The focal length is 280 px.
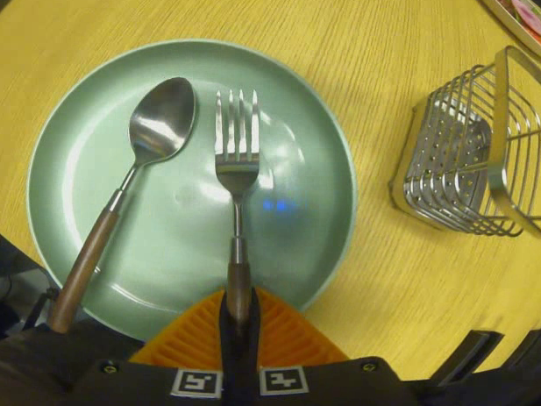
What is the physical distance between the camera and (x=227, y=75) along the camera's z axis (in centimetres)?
15.3

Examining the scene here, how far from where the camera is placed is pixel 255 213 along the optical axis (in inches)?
6.12

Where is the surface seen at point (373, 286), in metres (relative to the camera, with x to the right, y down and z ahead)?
(0.063, 0.059, 0.157)

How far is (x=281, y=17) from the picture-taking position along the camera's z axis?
17.0cm

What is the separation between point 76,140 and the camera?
5.70 inches

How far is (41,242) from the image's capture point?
0.125 meters

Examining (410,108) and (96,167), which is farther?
(410,108)

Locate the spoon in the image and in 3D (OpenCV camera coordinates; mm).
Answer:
[130, 178], at (-78, -14, 144)

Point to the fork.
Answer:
[237, 160]

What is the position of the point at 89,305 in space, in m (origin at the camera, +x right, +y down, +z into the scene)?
(-0.100, 0.072, 0.128)

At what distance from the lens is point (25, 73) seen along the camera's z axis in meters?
0.152

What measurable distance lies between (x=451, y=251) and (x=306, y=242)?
0.111 meters

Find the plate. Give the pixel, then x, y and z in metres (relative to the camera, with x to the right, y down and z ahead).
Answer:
[95, 152], at (-0.108, -0.034, 0.148)

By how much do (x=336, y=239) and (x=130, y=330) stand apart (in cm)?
12.5

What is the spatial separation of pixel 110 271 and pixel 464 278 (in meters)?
0.240

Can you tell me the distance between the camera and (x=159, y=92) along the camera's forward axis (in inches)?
5.64

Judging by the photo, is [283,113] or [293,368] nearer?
[293,368]

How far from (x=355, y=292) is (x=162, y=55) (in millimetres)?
201

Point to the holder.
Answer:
(485, 152)

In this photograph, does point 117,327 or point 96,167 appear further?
point 96,167

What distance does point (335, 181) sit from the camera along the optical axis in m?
0.151
